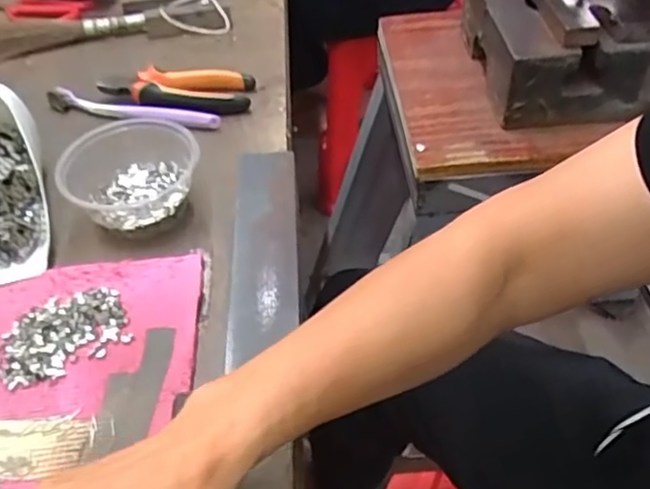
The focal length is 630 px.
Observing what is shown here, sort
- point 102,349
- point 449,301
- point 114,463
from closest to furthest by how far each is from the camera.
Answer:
point 114,463 → point 449,301 → point 102,349

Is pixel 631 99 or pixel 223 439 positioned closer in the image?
pixel 223 439

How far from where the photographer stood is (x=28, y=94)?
739 millimetres

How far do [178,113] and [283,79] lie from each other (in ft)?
0.39

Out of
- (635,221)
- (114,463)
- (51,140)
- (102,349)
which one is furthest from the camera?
(51,140)

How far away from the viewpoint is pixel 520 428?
0.59 m

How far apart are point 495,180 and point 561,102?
3.88 inches

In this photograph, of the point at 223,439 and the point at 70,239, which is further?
the point at 70,239

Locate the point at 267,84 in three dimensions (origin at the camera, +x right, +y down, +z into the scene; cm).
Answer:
(-5.9, -16.3, 64.3)

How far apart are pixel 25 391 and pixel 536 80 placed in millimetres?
498

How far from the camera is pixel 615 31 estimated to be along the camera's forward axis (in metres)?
0.58

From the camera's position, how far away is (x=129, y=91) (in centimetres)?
62.0

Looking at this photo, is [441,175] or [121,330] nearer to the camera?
[121,330]

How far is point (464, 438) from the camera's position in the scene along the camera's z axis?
60.0 cm

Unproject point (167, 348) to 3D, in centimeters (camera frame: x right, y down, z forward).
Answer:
(-10.4, 6.9, 41.8)

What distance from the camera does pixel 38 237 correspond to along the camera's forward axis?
482 millimetres

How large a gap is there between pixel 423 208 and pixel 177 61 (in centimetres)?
31.6

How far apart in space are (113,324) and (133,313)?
1.5 centimetres

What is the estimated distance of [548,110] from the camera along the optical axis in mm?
614

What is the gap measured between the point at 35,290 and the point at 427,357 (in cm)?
28.8

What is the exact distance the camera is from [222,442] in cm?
29.3

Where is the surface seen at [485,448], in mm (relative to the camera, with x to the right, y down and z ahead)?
(152, 193, 597)

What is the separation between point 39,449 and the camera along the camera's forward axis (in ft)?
1.22
